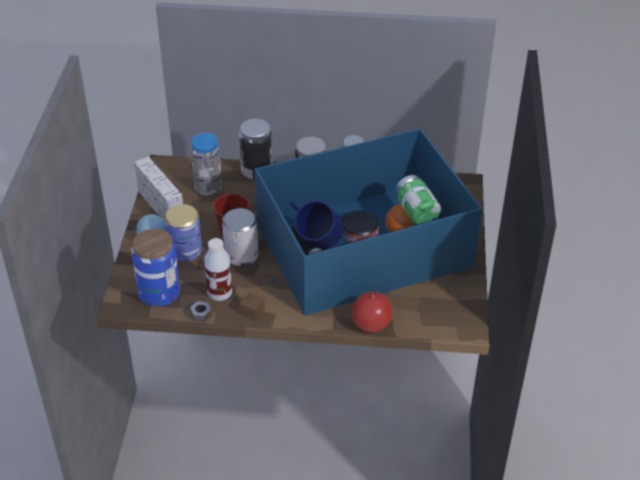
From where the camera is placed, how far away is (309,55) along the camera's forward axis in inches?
106.25

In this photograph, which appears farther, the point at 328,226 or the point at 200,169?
the point at 200,169

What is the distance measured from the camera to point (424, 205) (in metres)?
2.29

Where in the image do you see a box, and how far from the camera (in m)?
(156, 187), 2.406 m

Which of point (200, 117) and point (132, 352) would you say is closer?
point (200, 117)

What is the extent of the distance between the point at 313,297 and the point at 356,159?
37.8cm

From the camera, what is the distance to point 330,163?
2399 millimetres

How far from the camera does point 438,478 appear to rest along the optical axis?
10.047 ft

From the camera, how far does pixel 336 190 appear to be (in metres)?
2.46

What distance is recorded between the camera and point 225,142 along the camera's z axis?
291.3 cm

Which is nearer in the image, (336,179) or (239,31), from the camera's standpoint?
(336,179)

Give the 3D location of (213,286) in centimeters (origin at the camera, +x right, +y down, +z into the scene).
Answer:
(-22.4, 9.8, 224.7)

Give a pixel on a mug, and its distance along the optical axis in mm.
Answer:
(318, 224), 2319 mm

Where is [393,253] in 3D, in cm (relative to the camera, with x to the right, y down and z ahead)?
(15.3, 2.8, 222.0)

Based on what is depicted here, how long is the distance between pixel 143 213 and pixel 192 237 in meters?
0.21

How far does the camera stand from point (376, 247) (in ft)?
7.18

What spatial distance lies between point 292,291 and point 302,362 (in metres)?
1.12

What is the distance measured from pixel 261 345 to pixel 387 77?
1.09 m

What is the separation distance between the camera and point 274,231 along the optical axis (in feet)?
7.56
